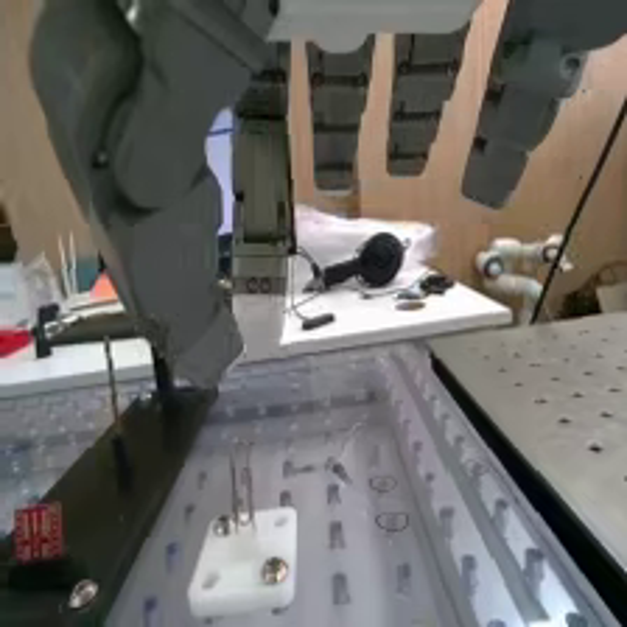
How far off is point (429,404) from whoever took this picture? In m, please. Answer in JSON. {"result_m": 0.263}
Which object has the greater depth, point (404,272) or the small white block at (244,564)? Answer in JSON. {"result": "point (404,272)"}
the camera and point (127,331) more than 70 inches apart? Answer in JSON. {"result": false}
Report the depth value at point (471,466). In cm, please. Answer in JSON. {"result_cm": 20.1}
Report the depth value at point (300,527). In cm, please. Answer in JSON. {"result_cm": 17.7}
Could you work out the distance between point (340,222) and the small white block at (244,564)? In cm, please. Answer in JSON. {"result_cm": 94.5}
